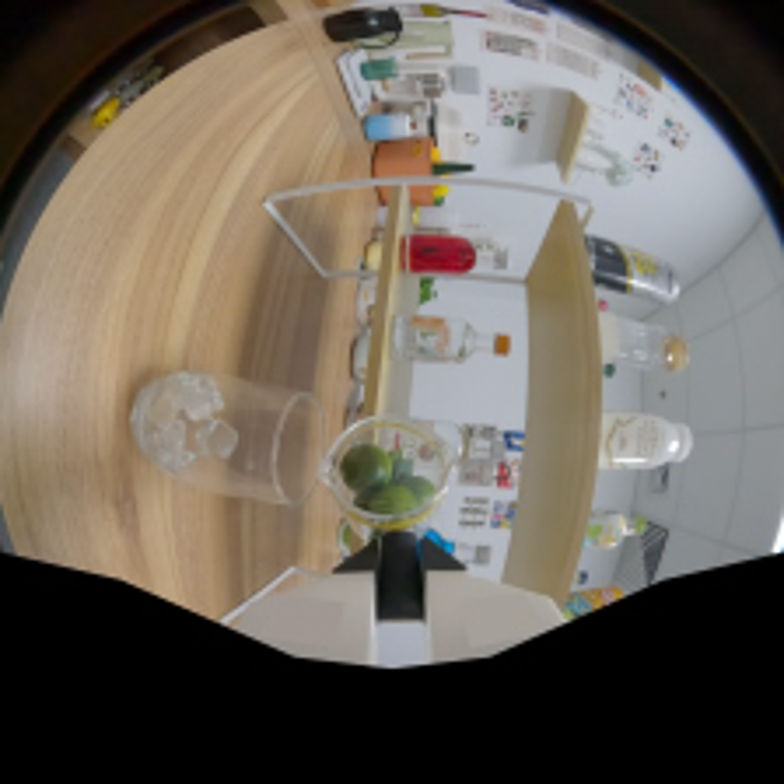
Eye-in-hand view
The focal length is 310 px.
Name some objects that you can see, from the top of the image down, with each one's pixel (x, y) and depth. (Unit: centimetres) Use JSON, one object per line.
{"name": "terracotta pot", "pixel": [400, 159], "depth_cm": 58.3}
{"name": "red bottle", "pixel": [421, 253], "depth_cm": 25.3}
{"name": "clear bottle with cork", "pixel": [414, 337], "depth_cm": 23.6}
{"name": "wooden shelf", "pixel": [565, 362], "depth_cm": 24.9}
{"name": "wooden shelf", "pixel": [386, 383], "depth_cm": 24.2}
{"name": "ice cube", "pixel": [201, 400], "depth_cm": 14.1}
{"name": "clear glass with ice", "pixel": [208, 432], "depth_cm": 13.3}
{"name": "ice cube", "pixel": [218, 439], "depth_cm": 13.2}
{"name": "white bottle", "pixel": [607, 530], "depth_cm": 19.4}

